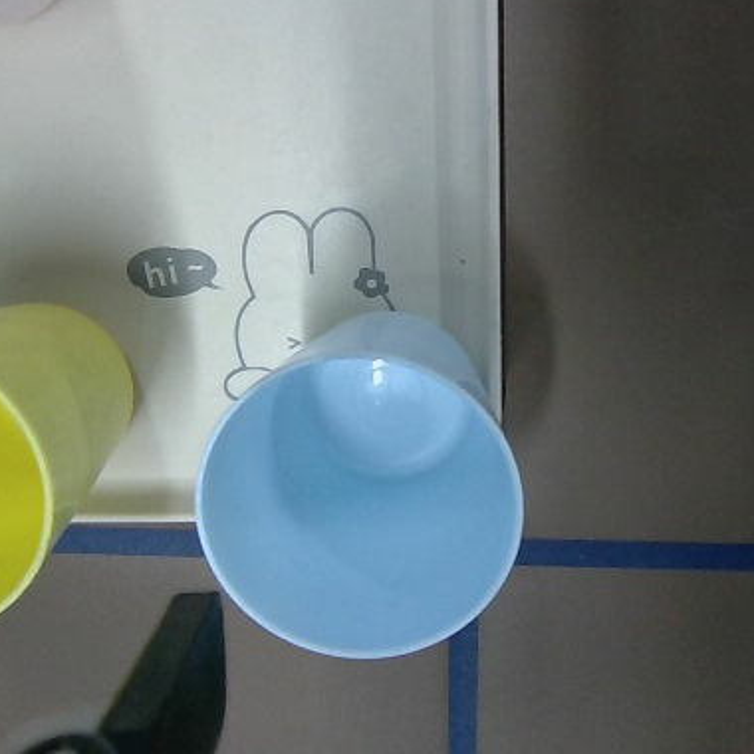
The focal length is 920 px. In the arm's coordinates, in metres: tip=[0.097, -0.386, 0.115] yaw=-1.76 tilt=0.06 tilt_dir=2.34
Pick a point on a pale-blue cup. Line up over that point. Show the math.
Pale-blue cup: at (364, 501)
Where the gripper would land: (504, 487)
Gap right in the image ≈ -0.041 m
Gap up in the image ≈ -0.028 m
Image right, in the arm's axes = (cos(yaw), sin(yaw)) = (cos(-1.76), sin(-1.76)) = (-0.188, -0.982)
Image up, in the arm's axes = (-sin(yaw), cos(yaw)) = (0.982, -0.188)
Move = gap right × image right + gap up × image up = -0.041 × (-0.188, -0.982) + (-0.028) × (0.982, -0.188) = (-0.020, 0.046) m
New position = tip + move = (0.097, -0.386) + (-0.020, 0.046) = (0.077, -0.340) m
Length of the move = √((-0.020)² + 0.046²) = 0.050 m
Lined up before the move (within 0.02 m)? 0.050 ≥ 0.02, so no
